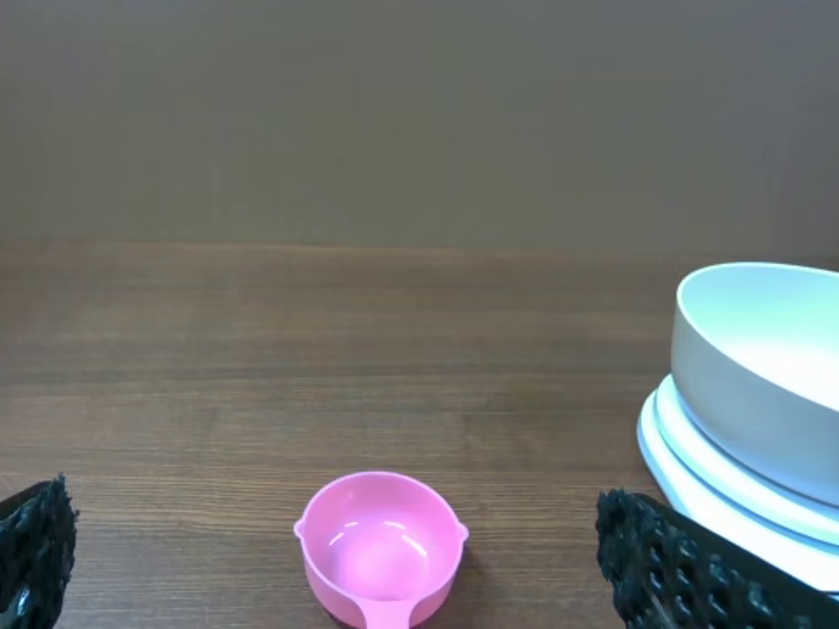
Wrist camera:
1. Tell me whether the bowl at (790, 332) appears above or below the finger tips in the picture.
above
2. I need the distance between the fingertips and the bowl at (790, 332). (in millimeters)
385 millimeters
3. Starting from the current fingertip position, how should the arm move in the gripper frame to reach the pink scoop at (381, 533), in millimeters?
right 17 millimeters / down 155 millimeters / forward 140 millimeters
